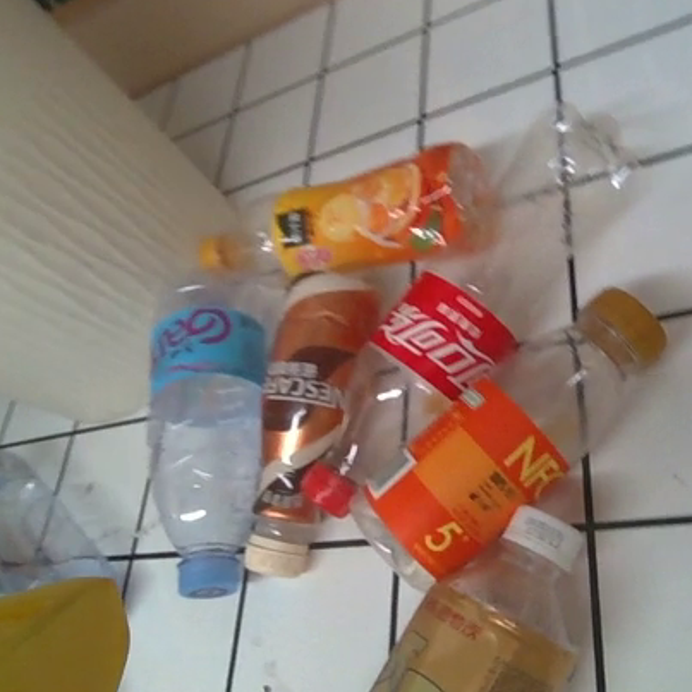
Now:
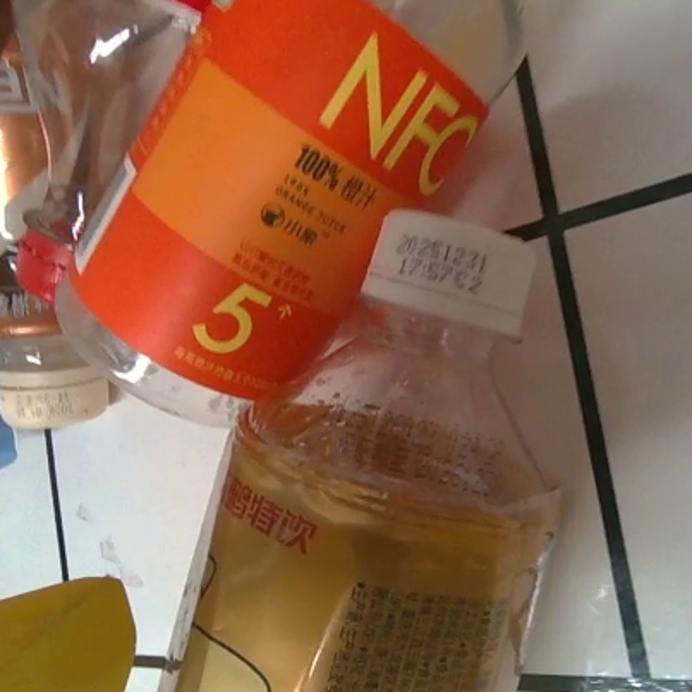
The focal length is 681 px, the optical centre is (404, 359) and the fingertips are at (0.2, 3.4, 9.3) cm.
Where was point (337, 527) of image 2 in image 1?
[492, 631]
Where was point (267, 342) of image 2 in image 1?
[453, 551]
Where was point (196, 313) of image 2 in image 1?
[428, 529]
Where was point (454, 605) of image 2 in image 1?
[532, 680]
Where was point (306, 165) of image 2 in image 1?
[493, 478]
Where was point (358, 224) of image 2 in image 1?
[506, 507]
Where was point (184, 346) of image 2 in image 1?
[418, 543]
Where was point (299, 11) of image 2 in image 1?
[505, 419]
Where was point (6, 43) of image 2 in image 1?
[331, 374]
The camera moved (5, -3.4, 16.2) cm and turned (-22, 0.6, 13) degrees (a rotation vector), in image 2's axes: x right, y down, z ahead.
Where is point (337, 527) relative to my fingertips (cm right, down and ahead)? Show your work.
Match in image 1: (492, 631)
Lens distortion: small
Without the rotation = (492, 631) rotated by (22, -0.6, -13) degrees = (506, 335)
Parallax in y = 335 − 527 = -192 px
Pixels from centre = 335 − 359 = -24 px
Depth = (focal length × move down − pixels from centre × move ahead) / parallax = (681 × (-3.4) − (-24) × 16.2) / (-192) = (-2315.4 − (-388.8)) / (-192) = -1926.6 / (-192) = 10.0 cm
Right of the camera = (x − centre x) × depth / focal length = (337 − 404) × 10.0 / 681 = -1.0 cm
Down from the camera = (y − centre y) × depth / focal length = (527 − 359) × 10.0 / 681 = 2.5 cm
From the fingertips = (right, down, depth) − fingertips = (-1.0, 2.5, 10.0) − (0.2, 3.4, 9.3) = (-1.2, -0.9, 0.7) cm
Between the fingers? maybe
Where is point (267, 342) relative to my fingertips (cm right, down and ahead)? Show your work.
Match in image 1: (453, 551)
Lens distortion: small
Without the rotation = (453, 551) rotated by (22, -0.6, -13) degrees = (456, 272)
Parallax in x = 456 − 267 = 189 px
Pixels from centre = 456 − 404 = 52 px
Depth = (focal length × move right − pixels from centre × move ahead) / parallax = (681 × 5 − 52 × 16.2) / 189 = (3405 − 842.4) / 189 = 2562.6 / 189 = 13.6 cm
Right of the camera = (x − centre x) × depth / focal length = (267 − 404) × 13.6 / 681 = -2.7 cm
Down from the camera = (y − centre y) × depth / focal length = (342 − 359) × 13.6 / 681 = -0.3 cm
From the fingertips = (right, down, depth) − fingertips = (-2.7, -0.3, 13.6) − (0.2, 3.4, 9.3) = (-2.9, -3.7, 4.3) cm
Between the fingers? no
